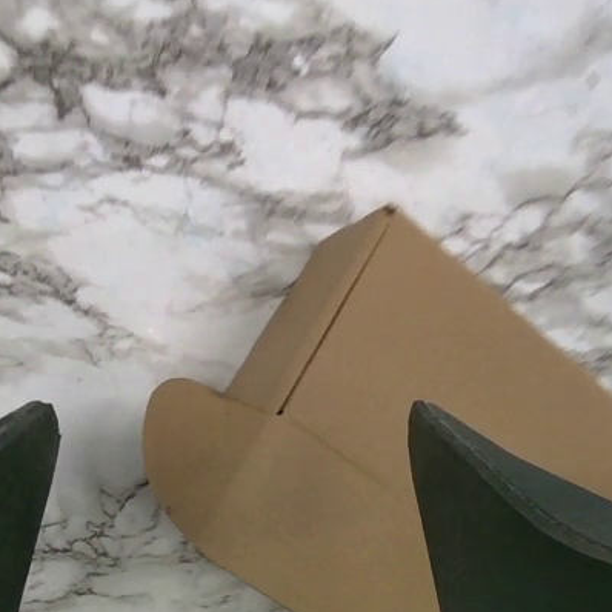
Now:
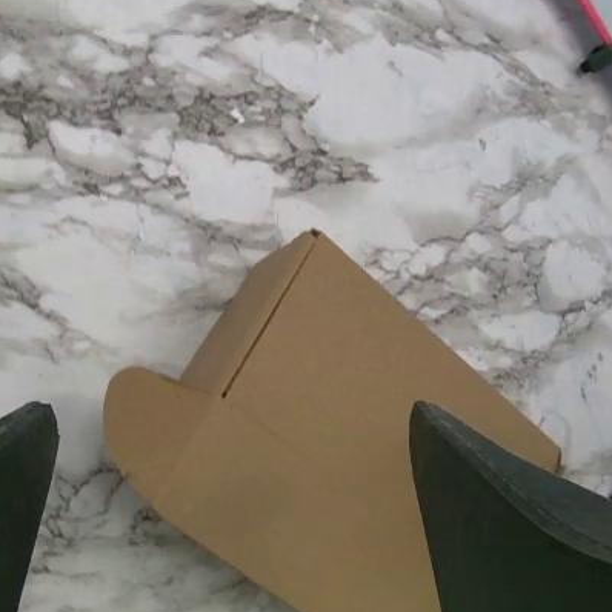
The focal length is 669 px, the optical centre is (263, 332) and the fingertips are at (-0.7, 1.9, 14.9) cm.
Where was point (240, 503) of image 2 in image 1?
[299, 534]
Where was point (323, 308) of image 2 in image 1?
[398, 299]
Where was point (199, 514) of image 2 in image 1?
[251, 549]
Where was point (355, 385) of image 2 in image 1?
[435, 390]
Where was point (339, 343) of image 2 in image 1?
[416, 342]
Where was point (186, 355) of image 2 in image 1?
[242, 352]
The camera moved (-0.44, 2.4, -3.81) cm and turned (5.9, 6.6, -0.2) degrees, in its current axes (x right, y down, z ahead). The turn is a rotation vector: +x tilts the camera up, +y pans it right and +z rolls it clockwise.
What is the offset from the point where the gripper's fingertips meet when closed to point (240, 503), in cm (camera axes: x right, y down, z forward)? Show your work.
Match in image 1: (299, 534)
Lens distortion: small
Without the rotation = (299, 534) rotated by (-5.9, -6.6, 0.2) degrees = (221, 612)
Parallax in y = 612 - 503 = 109 px
Pixels from centre = 612 - 332 = 280 px
Depth = (focal length · move down - pixels from centre · move ahead) / parallax = (669 · 2.4 - 280 · (-3.81)) / 109 = (1605.6 - (-1066.8)) / 109 = 2672.4 / 109 = 24.5 cm
Right of the camera = (x - centre x) · depth / focal length = (240 - 263) · 24.5 / 669 = -0.8 cm
Down from the camera = (y - centre y) · depth / focal length = (503 - 332) · 24.5 / 669 = 6.3 cm
Offset = (right, down, depth) - fingertips = (-0.8, 6.3, 24.5) - (-0.7, 1.9, 14.9) = (-0.1, 4.4, 9.6) cm
Between the fingers? no
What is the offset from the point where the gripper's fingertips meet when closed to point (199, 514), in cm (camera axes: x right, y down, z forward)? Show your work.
Match in image 1: (251, 549)
Lens distortion: small
Without the rotation = (251, 549) rotated by (-5.9, -6.6, 0.2) degrees = (170, 630)
Parallax in y = 630 - 514 = 116 px
Pixels from centre = 630 - 332 = 298 px
Depth = (focal length · move down - pixels from centre · move ahead) / parallax = (669 · 2.4 - 298 · (-3.81)) / 116 = (1605.6 - (-1135.38)) / 116 = 2740.98 / 116 = 23.6 cm
Right of the camera = (x - centre x) · depth / focal length = (199 - 263) · 23.6 / 669 = -2.3 cm
Down from the camera = (y - centre y) · depth / focal length = (514 - 332) · 23.6 / 669 = 6.4 cm
Offset = (right, down, depth) - fingertips = (-2.3, 6.4, 23.6) - (-0.7, 1.9, 14.9) = (-1.6, 4.5, 8.7) cm
Between the fingers? no
